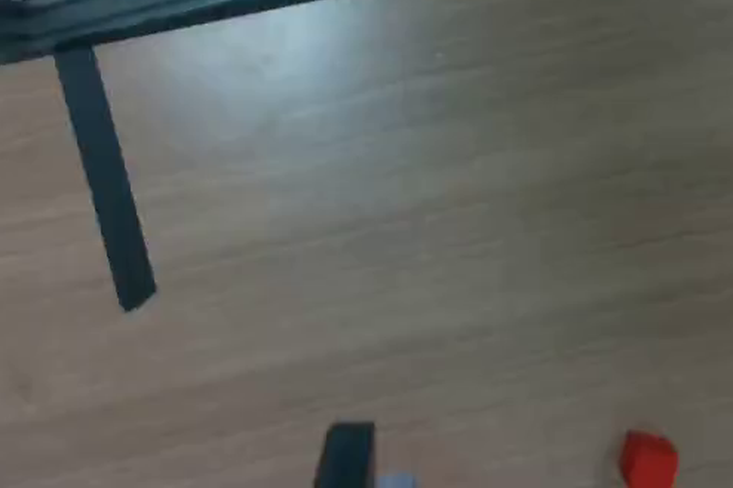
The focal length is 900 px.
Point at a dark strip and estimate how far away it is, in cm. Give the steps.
Location: (104, 177)
Opposite edges: (73, 50), (141, 305)
Size in pixels = sqrt((141 - 73)^2 + (305 - 50)^2) = 264 px
True size ≈ 15.6 cm
Depth = focal length * true size / size in pixels = 900 * 15.6 / 264 = 53.2 cm
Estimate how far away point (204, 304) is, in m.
0.548
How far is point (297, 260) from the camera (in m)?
0.546
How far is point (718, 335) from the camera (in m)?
0.556
